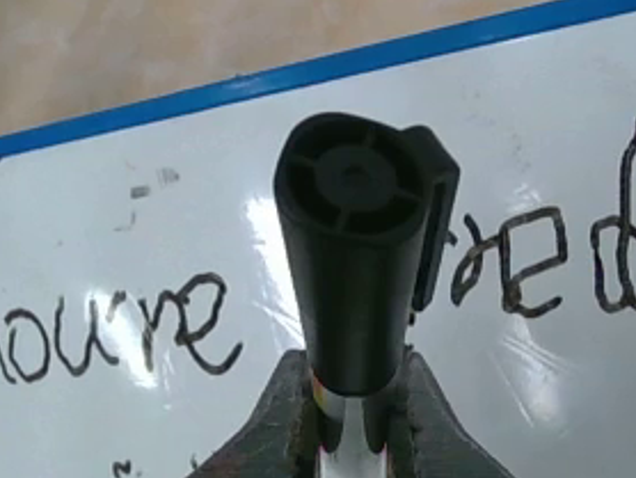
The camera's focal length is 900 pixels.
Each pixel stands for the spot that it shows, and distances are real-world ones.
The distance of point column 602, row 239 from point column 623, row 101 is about 3 centimetres.
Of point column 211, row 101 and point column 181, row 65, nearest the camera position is point column 211, row 101.
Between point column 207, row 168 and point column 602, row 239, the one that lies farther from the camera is point column 207, row 168.
